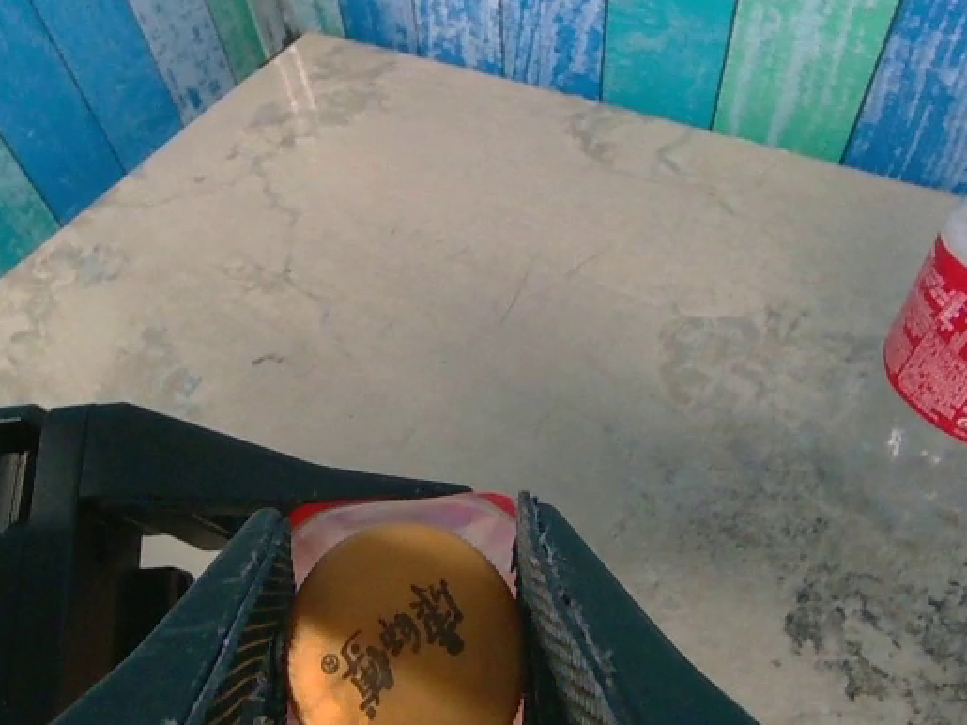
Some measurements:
1. Is the orange cap at <404, 648> less than 11 mm away from the gripper tips or not? True or false?
False.
